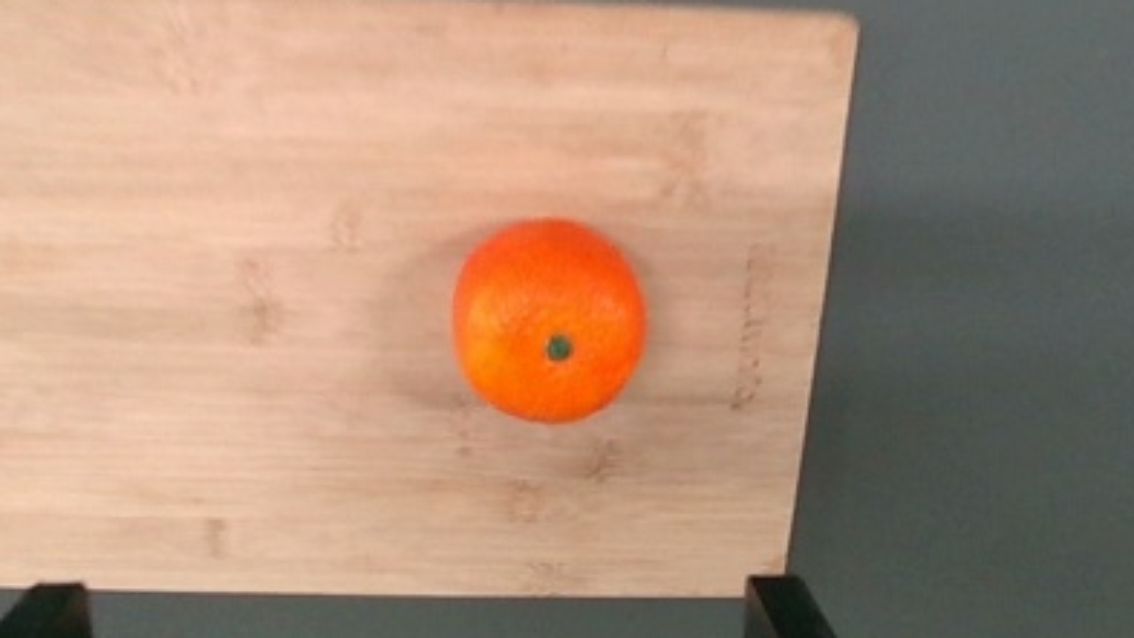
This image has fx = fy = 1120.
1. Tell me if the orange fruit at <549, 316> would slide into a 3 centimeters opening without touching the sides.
No.
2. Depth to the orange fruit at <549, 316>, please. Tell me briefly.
About 36.4 centimeters.
